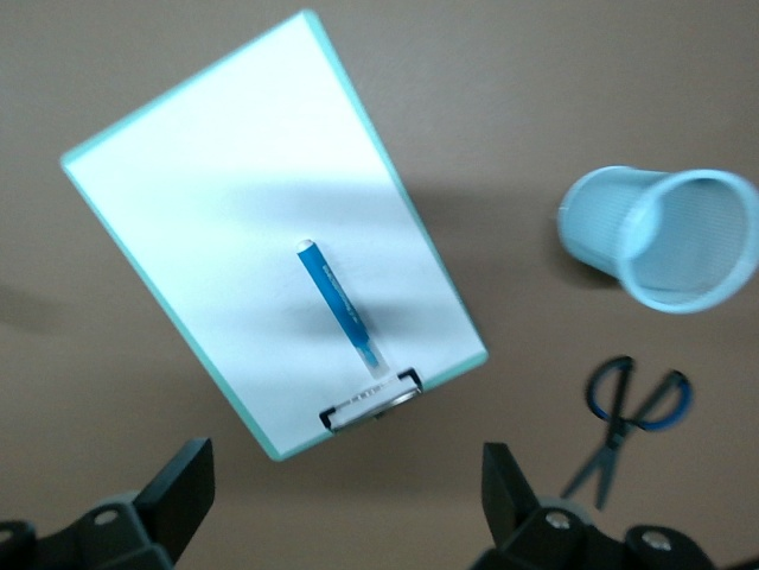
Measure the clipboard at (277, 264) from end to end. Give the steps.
Real size: about 28.8 cm
Edges: (184, 82), (347, 401)
Size in the image = sqrt((347 - 184)^2 + (401 - 82)^2) = 358 px
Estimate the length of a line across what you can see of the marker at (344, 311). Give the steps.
Real size: about 13.5 cm
Edges: (301, 241), (382, 374)
Size in the image = sqrt((382 - 301)^2 + (374 - 241)^2) = 156 px
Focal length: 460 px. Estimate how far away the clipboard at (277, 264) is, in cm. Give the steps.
Depth = focal length * real size / size in the image = 460 * 28.8 / 358 = 37.0 cm
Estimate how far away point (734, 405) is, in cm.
42.9
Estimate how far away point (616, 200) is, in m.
0.30
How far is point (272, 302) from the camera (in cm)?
38.5
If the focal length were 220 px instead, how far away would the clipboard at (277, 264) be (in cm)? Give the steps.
Depth = focal length * real size / size in the image = 220 * 28.8 / 358 = 17.7 cm
